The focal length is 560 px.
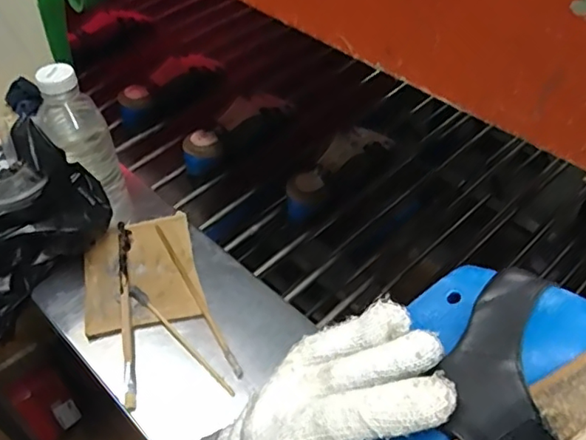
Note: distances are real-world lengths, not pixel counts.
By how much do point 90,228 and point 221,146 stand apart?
11.76 inches

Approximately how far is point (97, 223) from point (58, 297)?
4.48 inches

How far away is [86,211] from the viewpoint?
0.729m

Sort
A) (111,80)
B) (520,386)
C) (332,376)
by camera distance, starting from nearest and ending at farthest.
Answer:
(520,386)
(332,376)
(111,80)

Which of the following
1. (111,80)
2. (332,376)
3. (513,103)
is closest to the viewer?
(332,376)

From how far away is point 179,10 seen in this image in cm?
137.8

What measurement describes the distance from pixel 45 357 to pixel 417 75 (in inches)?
39.97

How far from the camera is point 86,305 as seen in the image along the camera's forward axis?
0.716m

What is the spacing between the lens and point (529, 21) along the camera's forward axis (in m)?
0.325

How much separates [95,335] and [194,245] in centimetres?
19.3

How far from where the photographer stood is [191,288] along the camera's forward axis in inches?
29.07

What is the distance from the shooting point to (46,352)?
111.8 centimetres

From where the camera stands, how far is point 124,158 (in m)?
1.044

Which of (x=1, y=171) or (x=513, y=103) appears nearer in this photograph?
(x=513, y=103)

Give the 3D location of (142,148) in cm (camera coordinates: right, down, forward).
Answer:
(-29.0, -13.7, 106.0)

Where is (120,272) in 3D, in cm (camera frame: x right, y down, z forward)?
(-23.5, 7.1, 74.0)

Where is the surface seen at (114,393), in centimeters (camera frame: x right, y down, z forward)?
(-21.2, 20.6, 64.1)

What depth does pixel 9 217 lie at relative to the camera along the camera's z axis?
668mm

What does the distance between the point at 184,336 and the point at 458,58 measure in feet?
1.561

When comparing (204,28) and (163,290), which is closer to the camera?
(163,290)

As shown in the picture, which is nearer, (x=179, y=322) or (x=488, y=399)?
(x=488, y=399)

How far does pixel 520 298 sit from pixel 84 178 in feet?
2.164

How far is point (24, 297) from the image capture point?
2.399 ft
